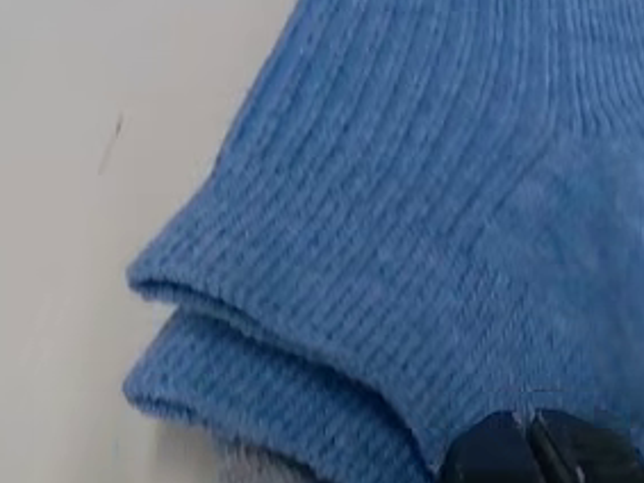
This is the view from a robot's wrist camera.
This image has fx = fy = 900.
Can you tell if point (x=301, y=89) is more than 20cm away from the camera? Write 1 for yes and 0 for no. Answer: 0
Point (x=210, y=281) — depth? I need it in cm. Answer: 10.2
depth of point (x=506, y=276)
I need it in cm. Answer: 10.4
